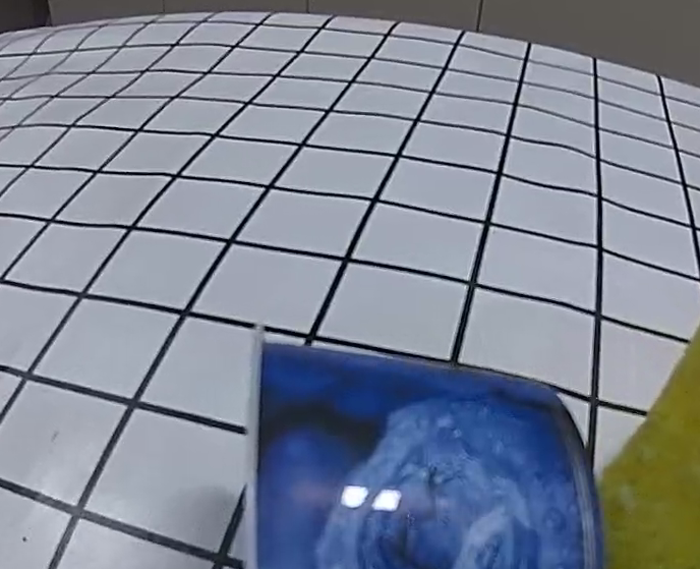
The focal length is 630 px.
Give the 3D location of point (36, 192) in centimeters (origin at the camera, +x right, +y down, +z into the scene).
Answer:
(-14.9, -5.1, 26.8)

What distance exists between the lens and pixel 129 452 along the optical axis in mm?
164

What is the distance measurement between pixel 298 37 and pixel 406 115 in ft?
0.439

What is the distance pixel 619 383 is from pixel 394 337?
0.072 m

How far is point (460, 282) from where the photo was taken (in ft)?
0.692

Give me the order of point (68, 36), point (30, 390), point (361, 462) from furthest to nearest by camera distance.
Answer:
1. point (68, 36)
2. point (30, 390)
3. point (361, 462)

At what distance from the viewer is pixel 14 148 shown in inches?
12.02

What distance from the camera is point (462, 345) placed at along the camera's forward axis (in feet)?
0.621

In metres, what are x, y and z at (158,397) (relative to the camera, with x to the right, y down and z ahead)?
(-0.058, 0.032, 0.178)

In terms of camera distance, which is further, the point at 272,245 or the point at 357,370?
the point at 272,245

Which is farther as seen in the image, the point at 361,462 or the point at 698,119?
the point at 698,119

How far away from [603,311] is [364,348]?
84 millimetres

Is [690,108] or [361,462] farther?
[690,108]

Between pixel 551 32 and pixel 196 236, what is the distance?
1.354m

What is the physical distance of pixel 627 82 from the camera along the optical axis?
14.10 inches

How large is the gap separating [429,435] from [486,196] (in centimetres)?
17.9

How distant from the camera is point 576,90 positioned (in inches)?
13.32

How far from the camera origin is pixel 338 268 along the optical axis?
21.7 cm

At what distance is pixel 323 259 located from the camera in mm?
221

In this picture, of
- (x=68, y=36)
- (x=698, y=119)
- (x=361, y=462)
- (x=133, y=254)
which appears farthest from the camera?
(x=68, y=36)

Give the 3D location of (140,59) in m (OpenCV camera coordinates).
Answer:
(-0.139, -0.155, 0.379)

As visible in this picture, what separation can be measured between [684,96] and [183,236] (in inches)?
12.64

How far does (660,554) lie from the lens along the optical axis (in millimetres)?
96
